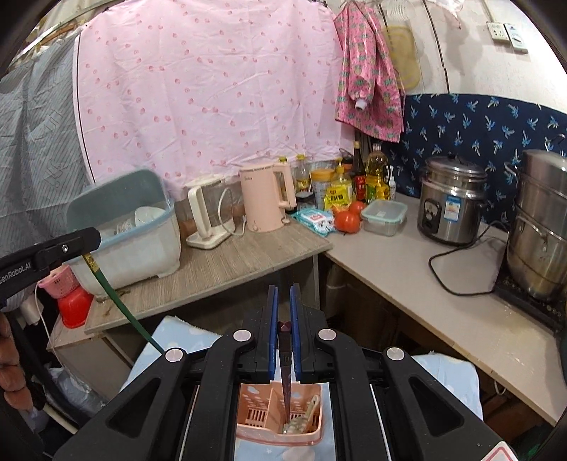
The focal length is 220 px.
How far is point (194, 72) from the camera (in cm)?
58.3
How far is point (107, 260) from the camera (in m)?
0.462
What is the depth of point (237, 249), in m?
0.695
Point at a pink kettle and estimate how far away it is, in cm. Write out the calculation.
Location: (264, 204)
Opposite edges: (264, 163), (274, 230)
Apparent size = √((274 - 264)² + (230 - 163)²) = 68 px
Physical size ≈ 23.6 cm
Distance = focal length · physical size / apparent size = 220 · 23.6 / 68 = 76.4 cm
